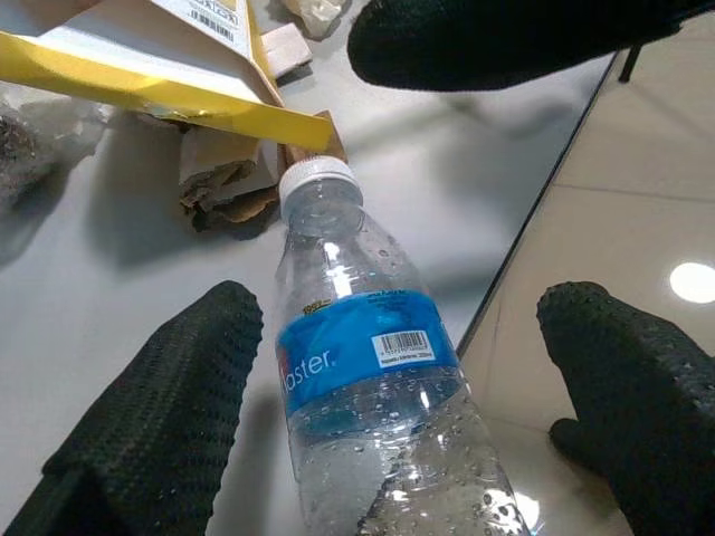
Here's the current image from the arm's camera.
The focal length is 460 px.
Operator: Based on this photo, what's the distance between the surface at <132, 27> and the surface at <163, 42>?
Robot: 0.9 centimeters
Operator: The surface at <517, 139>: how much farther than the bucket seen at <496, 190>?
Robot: bucket not found
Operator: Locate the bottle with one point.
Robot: <369, 380>
